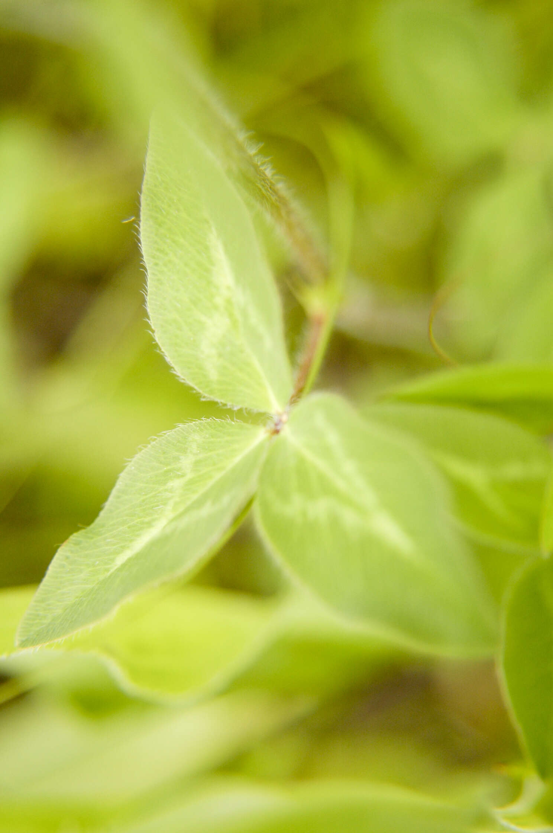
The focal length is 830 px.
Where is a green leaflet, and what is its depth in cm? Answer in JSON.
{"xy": [208, 276], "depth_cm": 8.0}
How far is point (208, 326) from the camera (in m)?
0.080
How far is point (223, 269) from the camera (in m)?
0.080
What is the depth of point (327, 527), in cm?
8.6
